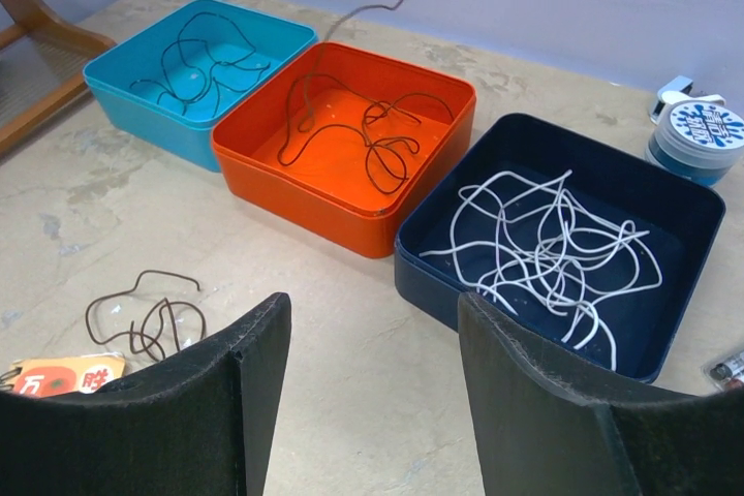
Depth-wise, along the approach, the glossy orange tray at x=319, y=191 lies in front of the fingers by 6.7 inches.
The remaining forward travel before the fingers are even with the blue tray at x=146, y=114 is 11.5 inches.
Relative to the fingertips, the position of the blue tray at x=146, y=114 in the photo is higher.
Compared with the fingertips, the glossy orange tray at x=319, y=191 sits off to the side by 1.7 inches left.
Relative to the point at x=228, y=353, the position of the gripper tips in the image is higher.
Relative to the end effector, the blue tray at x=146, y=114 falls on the left.
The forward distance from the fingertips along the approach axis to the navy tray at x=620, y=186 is 7.7 inches.
